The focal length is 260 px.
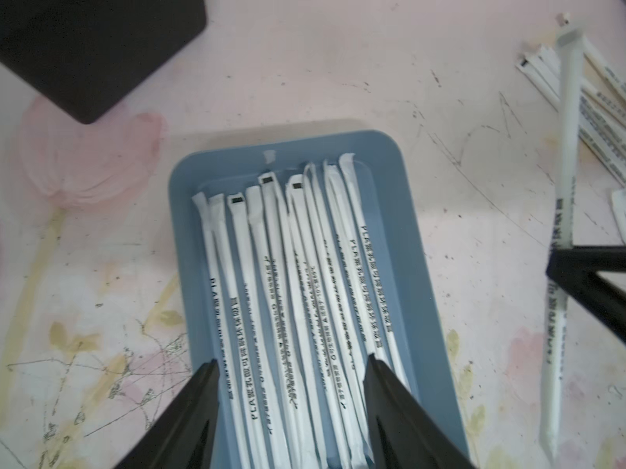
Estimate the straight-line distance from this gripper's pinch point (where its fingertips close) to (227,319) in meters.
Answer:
0.13

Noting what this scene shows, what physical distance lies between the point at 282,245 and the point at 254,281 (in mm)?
37

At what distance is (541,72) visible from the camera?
12.44 inches

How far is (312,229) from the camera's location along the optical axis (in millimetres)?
234

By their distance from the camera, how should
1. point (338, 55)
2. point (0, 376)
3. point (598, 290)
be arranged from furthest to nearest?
1. point (338, 55)
2. point (0, 376)
3. point (598, 290)

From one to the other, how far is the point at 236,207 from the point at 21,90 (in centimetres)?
20.3

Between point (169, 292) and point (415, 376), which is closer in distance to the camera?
point (169, 292)

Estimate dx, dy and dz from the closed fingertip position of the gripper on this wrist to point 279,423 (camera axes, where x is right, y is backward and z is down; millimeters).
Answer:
(-20, -114, 91)

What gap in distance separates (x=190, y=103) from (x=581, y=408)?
1.507 ft

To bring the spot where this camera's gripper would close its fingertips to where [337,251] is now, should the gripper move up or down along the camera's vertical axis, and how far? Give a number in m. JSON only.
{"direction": "up", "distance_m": 0.034}

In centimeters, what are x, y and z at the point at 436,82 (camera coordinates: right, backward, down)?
(13.0, -28.7, -15.2)

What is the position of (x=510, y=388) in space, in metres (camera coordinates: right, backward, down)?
(0.184, -0.263, 0.135)

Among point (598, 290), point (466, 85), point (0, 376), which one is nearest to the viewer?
point (598, 290)

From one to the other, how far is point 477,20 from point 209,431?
427mm

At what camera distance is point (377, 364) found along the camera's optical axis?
9.5cm

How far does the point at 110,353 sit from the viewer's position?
7.70 inches

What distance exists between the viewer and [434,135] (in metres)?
0.28

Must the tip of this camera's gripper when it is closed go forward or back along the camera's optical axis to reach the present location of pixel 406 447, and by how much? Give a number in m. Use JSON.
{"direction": "back", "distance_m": 0.024}

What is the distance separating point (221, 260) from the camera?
0.21 metres

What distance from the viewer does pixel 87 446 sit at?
186 mm

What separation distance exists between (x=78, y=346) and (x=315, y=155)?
0.781ft

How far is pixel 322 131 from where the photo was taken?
25.4cm

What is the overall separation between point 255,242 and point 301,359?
98mm

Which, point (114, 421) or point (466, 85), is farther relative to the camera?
point (466, 85)

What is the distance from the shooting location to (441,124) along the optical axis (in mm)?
282

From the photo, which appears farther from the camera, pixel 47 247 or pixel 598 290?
pixel 47 247

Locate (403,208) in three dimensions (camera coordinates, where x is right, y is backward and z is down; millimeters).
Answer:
(73, -223, -20)
